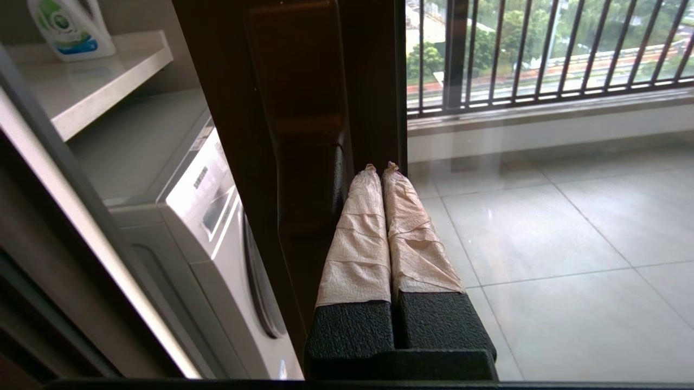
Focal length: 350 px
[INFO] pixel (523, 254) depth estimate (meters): 1.64
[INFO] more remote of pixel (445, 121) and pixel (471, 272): pixel (445, 121)
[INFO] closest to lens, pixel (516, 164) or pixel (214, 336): pixel (214, 336)
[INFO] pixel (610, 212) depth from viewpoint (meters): 1.78
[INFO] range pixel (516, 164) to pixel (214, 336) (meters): 2.00
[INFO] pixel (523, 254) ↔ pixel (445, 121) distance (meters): 0.95
